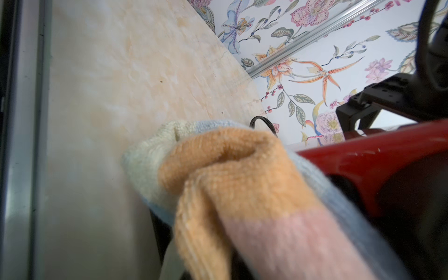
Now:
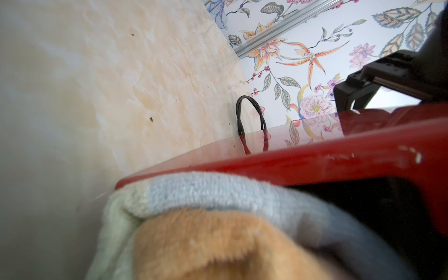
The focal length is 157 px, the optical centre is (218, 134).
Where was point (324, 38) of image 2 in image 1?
[337, 56]
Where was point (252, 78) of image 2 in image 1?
[265, 96]
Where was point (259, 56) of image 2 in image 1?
[272, 75]
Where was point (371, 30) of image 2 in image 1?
[387, 46]
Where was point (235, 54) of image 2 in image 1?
[247, 75]
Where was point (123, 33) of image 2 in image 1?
[154, 82]
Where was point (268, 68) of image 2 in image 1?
[281, 87]
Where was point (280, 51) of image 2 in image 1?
[292, 69]
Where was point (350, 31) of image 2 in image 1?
[363, 47]
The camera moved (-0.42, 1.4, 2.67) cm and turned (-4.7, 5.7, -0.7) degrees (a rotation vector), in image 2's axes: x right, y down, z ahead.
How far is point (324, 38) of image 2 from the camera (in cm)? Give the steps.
Same point in image 1: (337, 56)
Lens distortion: small, but non-square pixels can throw off triangulation
Depth by eye ≈ 63.9 cm
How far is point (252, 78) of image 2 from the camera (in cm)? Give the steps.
Same point in image 1: (265, 96)
Lens distortion: small
Corrected for the turn = (265, 96) rotated by (4.7, -5.7, 0.7) degrees = (250, 84)
Shift in y = 84 − 78 = 6 px, too small to triangulate
Depth by eye ≈ 75.8 cm
